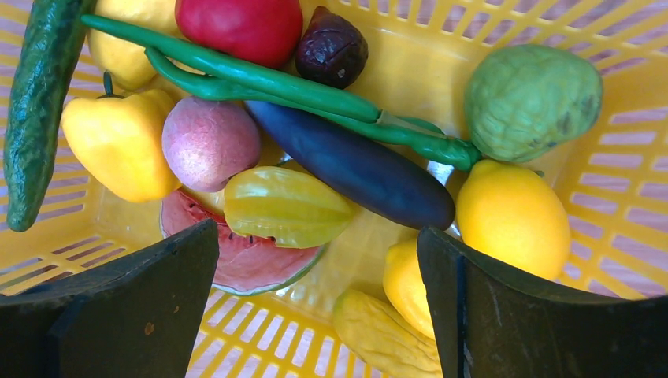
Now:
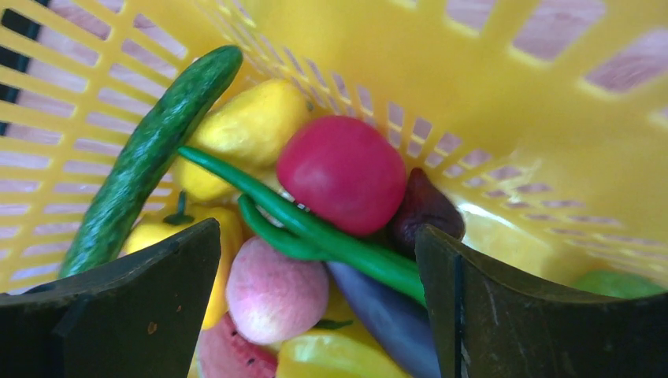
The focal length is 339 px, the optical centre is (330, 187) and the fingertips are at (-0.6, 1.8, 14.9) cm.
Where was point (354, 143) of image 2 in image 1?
out of view
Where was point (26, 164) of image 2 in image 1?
out of view
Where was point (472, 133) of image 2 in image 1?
out of view
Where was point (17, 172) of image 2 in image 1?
out of view
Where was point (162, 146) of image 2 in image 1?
[63, 14]
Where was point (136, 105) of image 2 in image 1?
out of view
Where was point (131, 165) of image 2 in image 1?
[38, 37]
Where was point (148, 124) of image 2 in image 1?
out of view
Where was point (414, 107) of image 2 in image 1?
out of view
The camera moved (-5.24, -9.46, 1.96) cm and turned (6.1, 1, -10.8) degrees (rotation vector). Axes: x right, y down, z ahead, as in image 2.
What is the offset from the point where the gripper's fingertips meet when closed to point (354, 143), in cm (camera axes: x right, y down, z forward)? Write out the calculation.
Match in image 1: out of view, so can't triangulate
Depth by eye ≈ 19.3 cm
Right of the camera = (x − centre x) × depth / focal length = (354 − 330) × 19.3 / 339 = 1.4 cm
Down from the camera = (y − centre y) × depth / focal length = (143 − 187) × 19.3 / 339 = -2.5 cm
From the fingertips = (right, down, depth) − fingertips = (1.4, -2.5, 19.3) − (-0.6, 1.8, 14.9) = (2.0, -4.3, 4.4) cm
Would the fingertips close on that exact spot? no
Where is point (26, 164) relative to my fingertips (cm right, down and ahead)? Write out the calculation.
Match in image 1: out of view, so can't triangulate
Depth by eye ≈ 17.1 cm
Right of the camera ≈ -15.6 cm
Down from the camera ≈ -1.1 cm
From the fingertips = (right, down, depth) − fingertips = (-15.6, -1.1, 17.1) − (-0.6, 1.8, 14.9) = (-15.0, -2.9, 2.2) cm
Would the fingertips close on that exact spot? no
